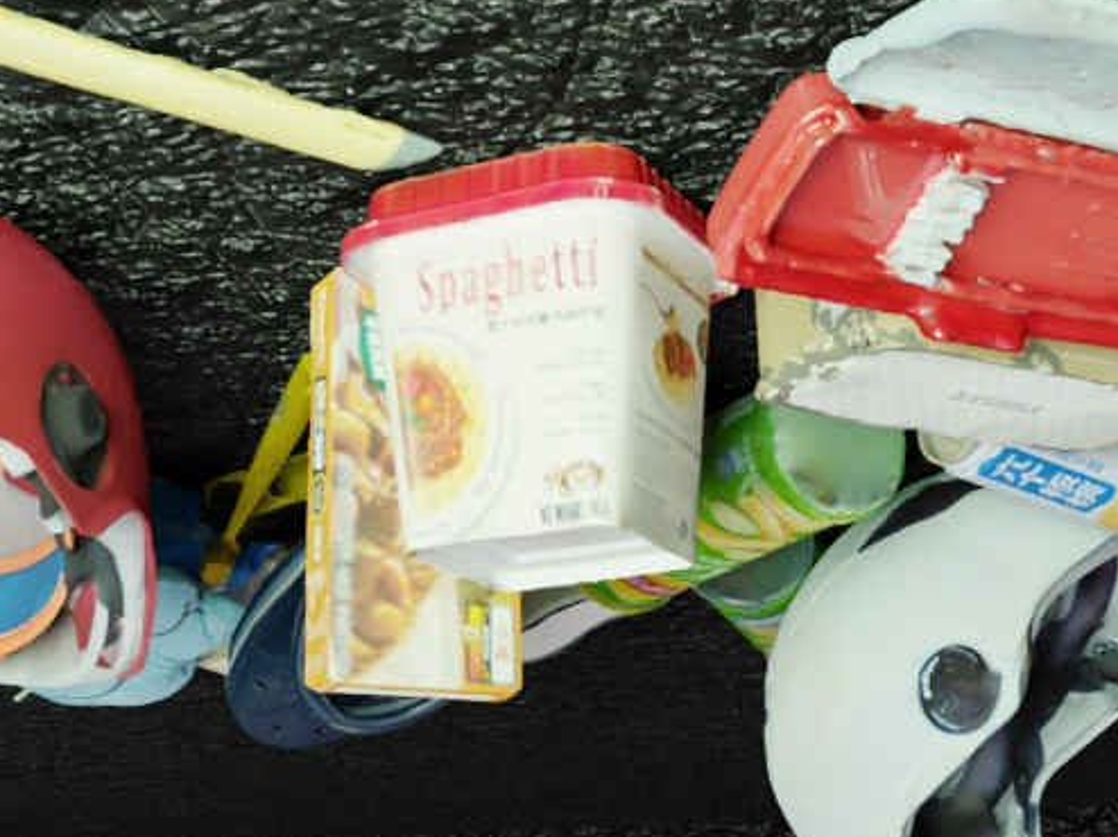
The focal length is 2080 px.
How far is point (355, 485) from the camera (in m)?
0.746
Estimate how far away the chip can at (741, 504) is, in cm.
94.7
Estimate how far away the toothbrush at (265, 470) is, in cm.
92.3
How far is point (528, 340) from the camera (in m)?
0.635
